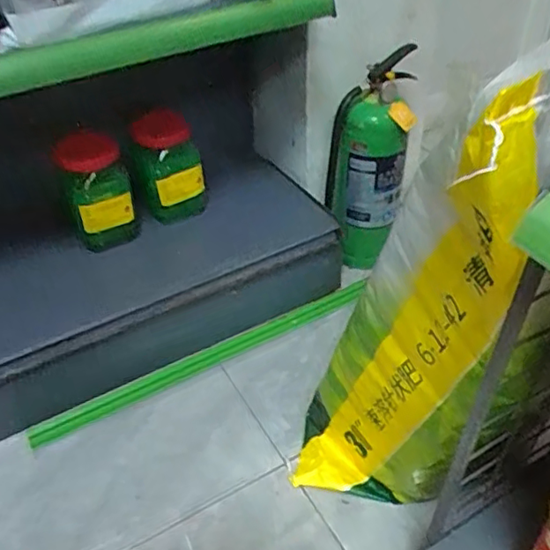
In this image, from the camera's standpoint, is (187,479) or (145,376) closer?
(187,479)

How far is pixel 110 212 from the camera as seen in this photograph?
923 mm

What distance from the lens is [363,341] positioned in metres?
0.722

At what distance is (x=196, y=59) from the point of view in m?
0.779

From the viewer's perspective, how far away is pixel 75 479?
2.878ft

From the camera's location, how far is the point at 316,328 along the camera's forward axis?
1045mm

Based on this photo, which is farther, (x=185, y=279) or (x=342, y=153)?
(x=342, y=153)

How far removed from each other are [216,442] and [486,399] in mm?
487

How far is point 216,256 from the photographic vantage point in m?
0.940

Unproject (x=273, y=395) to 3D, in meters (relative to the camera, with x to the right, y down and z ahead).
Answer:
(-0.002, 0.198, 0.967)

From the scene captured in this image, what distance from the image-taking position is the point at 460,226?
482 mm

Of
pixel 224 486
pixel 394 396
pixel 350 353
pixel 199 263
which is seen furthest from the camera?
pixel 199 263

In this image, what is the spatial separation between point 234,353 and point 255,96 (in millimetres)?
441

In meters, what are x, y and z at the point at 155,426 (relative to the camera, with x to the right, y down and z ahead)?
(-0.184, 0.233, 0.905)

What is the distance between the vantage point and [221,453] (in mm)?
868

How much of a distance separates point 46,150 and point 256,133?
406 millimetres

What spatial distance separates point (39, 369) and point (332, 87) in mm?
690

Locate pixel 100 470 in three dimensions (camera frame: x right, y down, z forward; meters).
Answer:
(-0.261, 0.291, 0.876)

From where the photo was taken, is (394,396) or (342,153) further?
(342,153)

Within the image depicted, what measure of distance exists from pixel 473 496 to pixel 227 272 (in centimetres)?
49.3

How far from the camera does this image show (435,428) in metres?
0.644

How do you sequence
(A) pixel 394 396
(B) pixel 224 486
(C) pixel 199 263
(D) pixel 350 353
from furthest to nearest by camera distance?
(C) pixel 199 263, (B) pixel 224 486, (D) pixel 350 353, (A) pixel 394 396

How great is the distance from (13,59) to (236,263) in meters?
0.451
